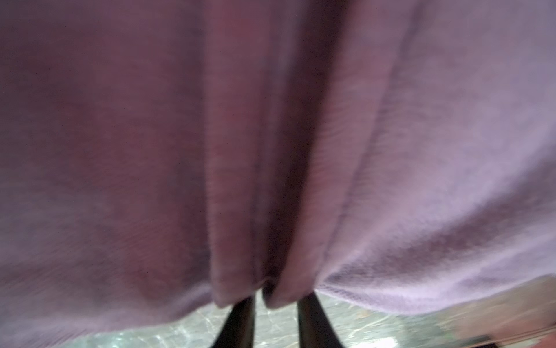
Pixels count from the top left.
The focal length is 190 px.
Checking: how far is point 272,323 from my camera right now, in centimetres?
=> Approx. 12.7 cm
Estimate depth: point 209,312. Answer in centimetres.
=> Approx. 10.5 cm
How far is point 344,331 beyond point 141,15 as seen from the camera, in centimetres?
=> Approx. 11.9 cm
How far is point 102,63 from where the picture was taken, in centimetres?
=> Approx. 4.2 cm
